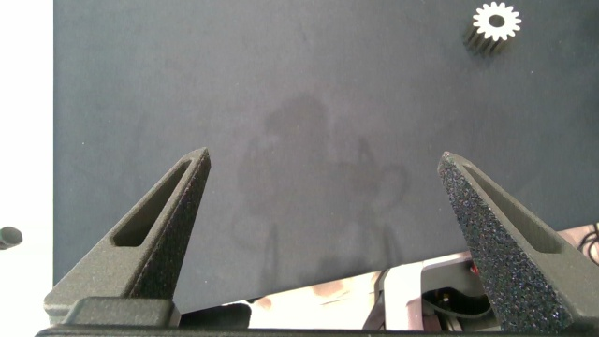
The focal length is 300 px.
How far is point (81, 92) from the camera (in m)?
0.34
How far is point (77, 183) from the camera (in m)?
0.32
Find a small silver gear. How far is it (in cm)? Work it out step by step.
Location: (496, 22)
Opposite edges: (474, 20), (513, 37)
Size in the image = sqrt((513 - 474)^2 + (37 - 20)^2) = 43 px
Real size ≈ 3.8 cm
Depth = focal length * real size / size in the image = 300 * 3.8 / 43 = 26.5 cm
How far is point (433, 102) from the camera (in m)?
0.29
